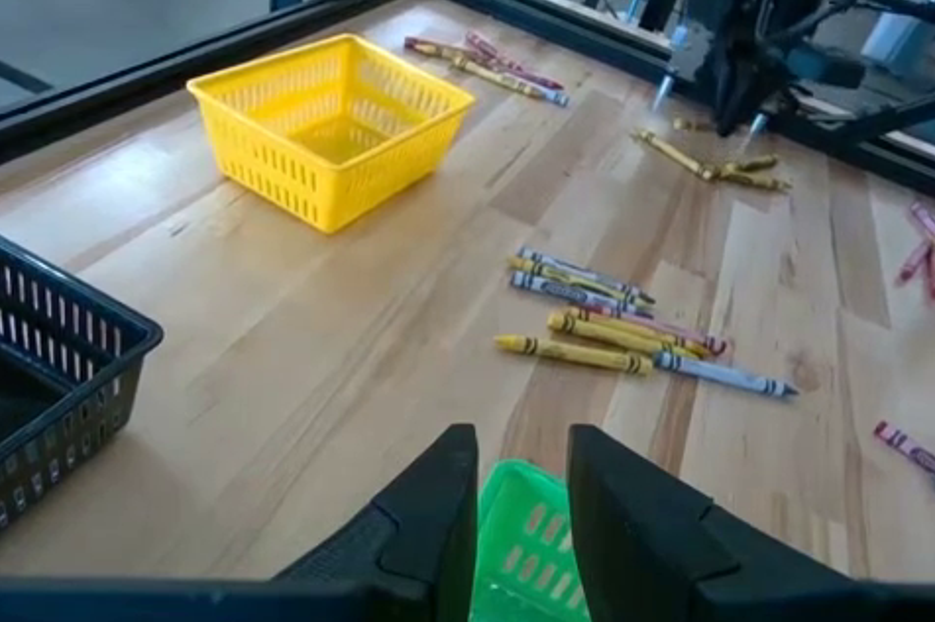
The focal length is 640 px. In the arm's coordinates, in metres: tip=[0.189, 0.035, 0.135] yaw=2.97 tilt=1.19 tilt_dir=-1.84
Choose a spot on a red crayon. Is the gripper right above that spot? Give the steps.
Red crayon: pixel (888, 432)
Spot straight below the gripper: below the image
Gap right in the image ≈ 0.276 m
Gap up in the image ≈ 0.174 m
Image right, in the arm's axes = (cos(yaw), sin(yaw)) = (cos(2.97), sin(2.97)) = (-0.985, 0.171)
Image up, in the arm's axes = (-sin(yaw), cos(yaw)) = (-0.171, -0.985)
Move = gap right × image right + gap up × image up = 0.276 × (-0.985, 0.171) + 0.174 × (-0.171, -0.985) = (-0.302, -0.124) m
Target = tip + move = (0.189, 0.035) + (-0.302, -0.124) = (-0.113, -0.089) m
Length of the move = √((-0.302)² + (-0.124)²) = 0.326 m
Lined up (within 0.02 m)? 0.326 ≥ 0.02, so no
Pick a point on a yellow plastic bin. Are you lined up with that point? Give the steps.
Yellow plastic bin: pixel (334, 122)
Spot straight below the gripper: below the image
Gap right in the image ≈ -0.085 m
Gap up in the image ≈ 0.388 m
Image right, in the arm's axes = (cos(yaw), sin(yaw)) = (cos(2.97), sin(2.97)) = (-0.985, 0.171)
Image up, in the arm's axes = (-sin(yaw), cos(yaw)) = (-0.171, -0.985)
Move = gap right × image right + gap up × image up = -0.085 × (-0.985, 0.171) + 0.388 × (-0.171, -0.985) = (0.017, -0.397) m
Target = tip + move = (0.189, 0.035) + (0.017, -0.397) = (0.206, -0.362) m
Length of the move = √(0.017² + (-0.397)²) = 0.397 m
Lined up (within 0.02 m)? 0.397 ≥ 0.02, so no
